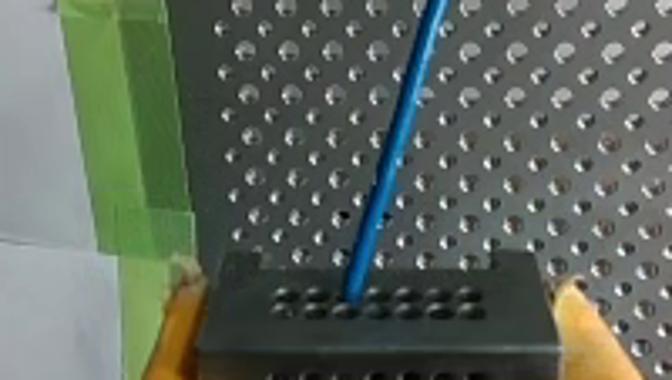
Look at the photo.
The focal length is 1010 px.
Prompt: Let me know the depth of pixel (x=552, y=82). Use centimeters. No need to be exact. Reply in plain English.
Response: I'd estimate 43 cm.

Prompt: Say the depth of pixel (x=189, y=132). Use centimeters. No need to be exact. Reply in plain English.
Response: Somewhere near 47 cm.

Prompt: Range to pixel (x=78, y=371) (centimeters)? No need to be exact. Reply in plain English.
Response: 54 cm.

Prompt: What distance separates pixel (x=95, y=105) from the camera (centimeters)? No need to be exact. Reply in plain English.
Response: 48 cm or so.

Prompt: In three-dimensional space, how far apart are pixel (x=95, y=105) and pixel (x=650, y=1) (centimeters)? No need to be exact. Reply in plain English.
Response: My estimate is 25 cm.

Prompt: Distance, pixel (x=189, y=132) to pixel (x=78, y=371) (centimeters)? No need to be exact. Reply in plain English.
Response: Looks like 16 cm.

Prompt: farther from camera: pixel (x=650, y=1) than pixel (x=656, y=368)? (Y/N)
Response: N

